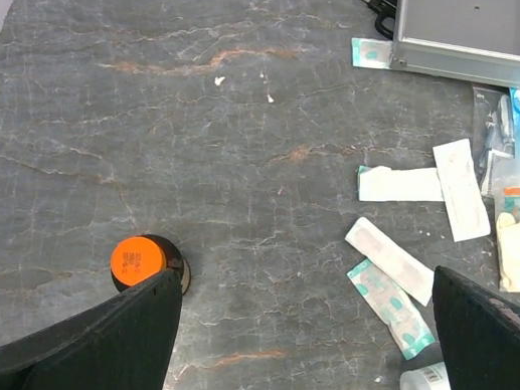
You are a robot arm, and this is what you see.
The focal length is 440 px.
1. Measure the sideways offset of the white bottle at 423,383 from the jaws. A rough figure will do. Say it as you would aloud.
Eighty-five millimetres to the right
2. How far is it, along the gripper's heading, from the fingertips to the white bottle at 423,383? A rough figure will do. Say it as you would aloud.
Thirty-one millimetres
